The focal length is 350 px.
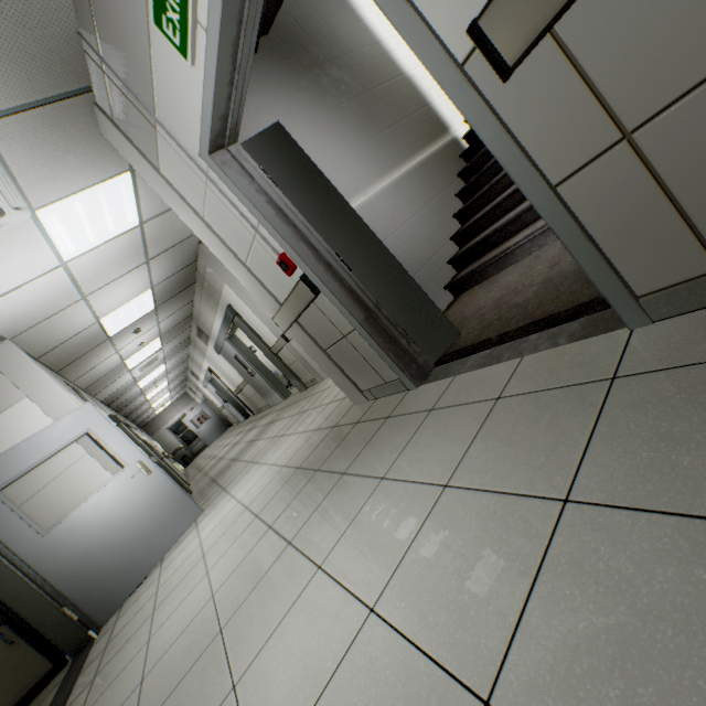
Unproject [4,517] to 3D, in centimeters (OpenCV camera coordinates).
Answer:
(-345, 163, 350)

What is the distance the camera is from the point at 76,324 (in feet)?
17.6

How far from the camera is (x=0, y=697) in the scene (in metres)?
3.27

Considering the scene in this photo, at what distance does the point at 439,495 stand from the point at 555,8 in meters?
1.53

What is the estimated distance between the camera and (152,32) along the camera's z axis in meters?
1.93

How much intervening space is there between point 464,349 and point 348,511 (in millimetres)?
1336

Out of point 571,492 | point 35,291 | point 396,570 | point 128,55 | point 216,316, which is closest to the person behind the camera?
point 571,492

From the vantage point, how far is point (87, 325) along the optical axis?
5.66 metres

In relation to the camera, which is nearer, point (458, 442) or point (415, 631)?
point (415, 631)

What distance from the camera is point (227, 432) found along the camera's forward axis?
16.9 m

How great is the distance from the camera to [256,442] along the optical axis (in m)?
6.52

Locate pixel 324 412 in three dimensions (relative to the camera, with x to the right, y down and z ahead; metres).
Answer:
(-0.34, 0.71, 4.25)

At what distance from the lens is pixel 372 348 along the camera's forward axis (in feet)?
8.41

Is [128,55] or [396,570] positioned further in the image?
[128,55]

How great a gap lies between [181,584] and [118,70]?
383 cm

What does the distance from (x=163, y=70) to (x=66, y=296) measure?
3.76 meters

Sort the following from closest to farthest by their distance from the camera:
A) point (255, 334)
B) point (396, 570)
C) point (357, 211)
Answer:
1. point (396, 570)
2. point (357, 211)
3. point (255, 334)

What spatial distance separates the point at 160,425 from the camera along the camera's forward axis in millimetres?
20547

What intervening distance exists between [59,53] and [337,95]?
8.74 ft

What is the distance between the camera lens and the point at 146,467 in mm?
4504

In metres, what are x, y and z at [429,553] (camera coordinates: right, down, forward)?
(0.25, 0.66, 1.17)

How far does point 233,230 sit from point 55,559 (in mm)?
3790

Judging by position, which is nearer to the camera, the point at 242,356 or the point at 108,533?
the point at 108,533
